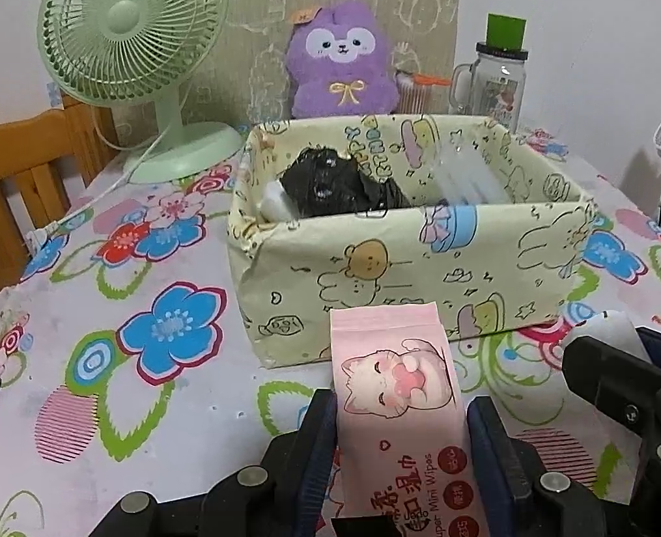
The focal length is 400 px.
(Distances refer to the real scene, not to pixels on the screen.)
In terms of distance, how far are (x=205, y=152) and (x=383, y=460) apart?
0.459m

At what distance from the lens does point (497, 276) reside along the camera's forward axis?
7.87 inches

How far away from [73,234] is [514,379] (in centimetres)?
45.1

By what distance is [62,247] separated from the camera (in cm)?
36.7

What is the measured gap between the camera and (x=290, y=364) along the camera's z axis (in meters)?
0.231

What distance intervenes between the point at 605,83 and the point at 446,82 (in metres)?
0.382

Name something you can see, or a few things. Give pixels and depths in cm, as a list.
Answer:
- pink wipes pack [406,431]: 10.8 cm

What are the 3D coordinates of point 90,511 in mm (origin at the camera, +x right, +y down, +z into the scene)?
(-140, 126, 161)

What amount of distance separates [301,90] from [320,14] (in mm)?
123

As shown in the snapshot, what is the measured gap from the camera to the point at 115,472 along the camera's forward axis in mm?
181

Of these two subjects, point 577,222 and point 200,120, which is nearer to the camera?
point 577,222

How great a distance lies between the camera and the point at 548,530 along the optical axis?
0.181ft

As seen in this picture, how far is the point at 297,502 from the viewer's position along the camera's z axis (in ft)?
0.233

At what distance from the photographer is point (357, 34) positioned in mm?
472

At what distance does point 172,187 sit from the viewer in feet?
1.463

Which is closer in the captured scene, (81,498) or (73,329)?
(81,498)

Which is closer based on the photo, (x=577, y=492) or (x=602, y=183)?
(x=577, y=492)

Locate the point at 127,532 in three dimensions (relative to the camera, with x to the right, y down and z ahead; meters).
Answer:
(-0.042, 0.048, 0.057)
